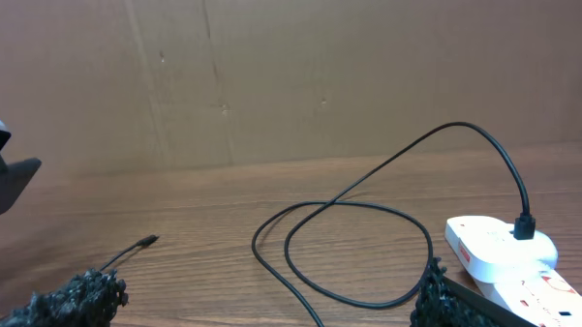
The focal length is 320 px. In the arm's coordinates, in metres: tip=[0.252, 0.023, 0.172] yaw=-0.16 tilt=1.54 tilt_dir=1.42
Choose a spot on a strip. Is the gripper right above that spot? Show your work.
Strip: pixel (505, 253)
Going straight down, the gripper lands: below the image
Gap right in the image ≈ 0.188 m
Gap up in the image ≈ 0.144 m
Image right, in the arm's axes = (cos(yaw), sin(yaw)) = (cos(-0.16), sin(-0.16)) = (0.987, -0.159)
Image up, in the arm's axes = (-sin(yaw), cos(yaw)) = (0.159, 0.987)
Move = gap right · image right + gap up · image up = 0.188 · (0.987, -0.159) + 0.144 · (0.159, 0.987) = (0.208, 0.112) m
New position = tip + move = (0.252, 0.023) + (0.208, 0.112) = (0.460, 0.135) m
Distance to move = √(0.208² + 0.112²) = 0.236 m
Lined up (within 0.02 m)? 0.236 ≥ 0.02, so no
